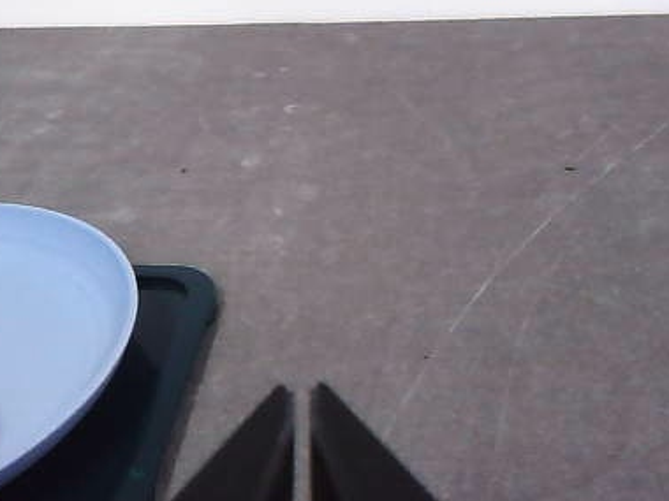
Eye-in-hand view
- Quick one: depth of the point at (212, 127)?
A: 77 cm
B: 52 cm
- B: 52 cm
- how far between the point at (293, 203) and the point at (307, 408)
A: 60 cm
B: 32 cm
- B: 32 cm
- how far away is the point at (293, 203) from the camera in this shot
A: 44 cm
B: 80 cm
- A: 44 cm
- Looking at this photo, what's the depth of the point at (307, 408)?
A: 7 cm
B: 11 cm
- B: 11 cm
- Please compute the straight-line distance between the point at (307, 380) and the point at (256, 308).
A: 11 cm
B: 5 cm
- B: 5 cm
